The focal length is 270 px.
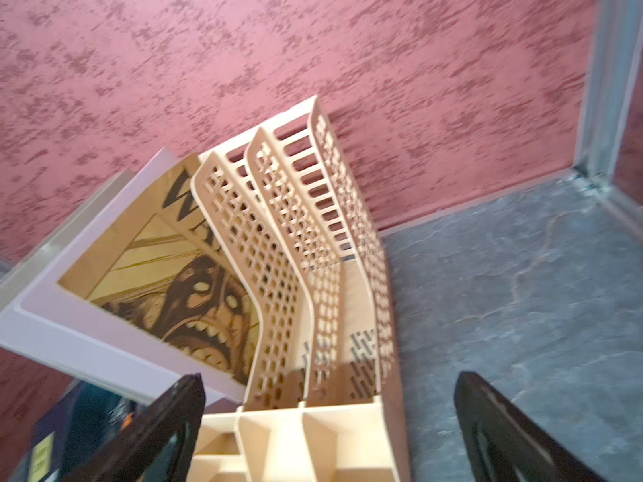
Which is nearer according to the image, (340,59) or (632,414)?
(632,414)

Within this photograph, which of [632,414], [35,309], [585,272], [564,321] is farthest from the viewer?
[585,272]

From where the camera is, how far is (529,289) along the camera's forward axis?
34.6 centimetres

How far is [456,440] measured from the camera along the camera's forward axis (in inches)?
11.21

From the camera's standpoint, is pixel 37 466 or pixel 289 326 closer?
pixel 289 326

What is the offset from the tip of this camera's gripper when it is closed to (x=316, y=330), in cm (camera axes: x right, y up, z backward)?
(-0.8, -5.9, -25.8)

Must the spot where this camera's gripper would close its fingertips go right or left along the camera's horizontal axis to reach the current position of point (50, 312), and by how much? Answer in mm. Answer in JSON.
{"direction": "left", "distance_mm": 227}

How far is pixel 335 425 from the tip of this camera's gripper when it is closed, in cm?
25.0

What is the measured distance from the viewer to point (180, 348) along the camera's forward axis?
30.2cm

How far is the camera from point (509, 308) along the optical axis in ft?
1.125

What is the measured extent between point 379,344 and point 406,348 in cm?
8.8

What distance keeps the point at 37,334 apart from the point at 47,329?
0.010 m

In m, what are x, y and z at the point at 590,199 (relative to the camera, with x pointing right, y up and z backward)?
(0.393, 0.057, -0.387)

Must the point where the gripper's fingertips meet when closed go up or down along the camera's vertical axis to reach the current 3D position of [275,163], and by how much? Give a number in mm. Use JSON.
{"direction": "up", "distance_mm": 148}

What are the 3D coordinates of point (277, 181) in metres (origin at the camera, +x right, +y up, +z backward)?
(-0.060, 0.077, -0.376)

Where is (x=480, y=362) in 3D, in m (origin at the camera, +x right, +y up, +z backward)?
(0.188, -0.134, -0.320)

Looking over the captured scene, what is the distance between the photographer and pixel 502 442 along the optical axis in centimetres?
7.2

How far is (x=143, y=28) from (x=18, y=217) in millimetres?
493

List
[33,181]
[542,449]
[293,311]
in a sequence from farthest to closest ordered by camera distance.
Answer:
[33,181] > [293,311] > [542,449]

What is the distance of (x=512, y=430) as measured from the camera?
2.68 inches

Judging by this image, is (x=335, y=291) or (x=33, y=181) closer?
(x=335, y=291)

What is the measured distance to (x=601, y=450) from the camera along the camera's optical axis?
0.236 metres

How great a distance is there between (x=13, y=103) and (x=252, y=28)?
15.71 inches

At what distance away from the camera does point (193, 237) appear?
0.363 meters

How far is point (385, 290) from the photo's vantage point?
0.410 m

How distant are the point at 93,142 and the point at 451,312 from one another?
0.619 m

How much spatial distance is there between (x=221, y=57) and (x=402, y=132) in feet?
0.930
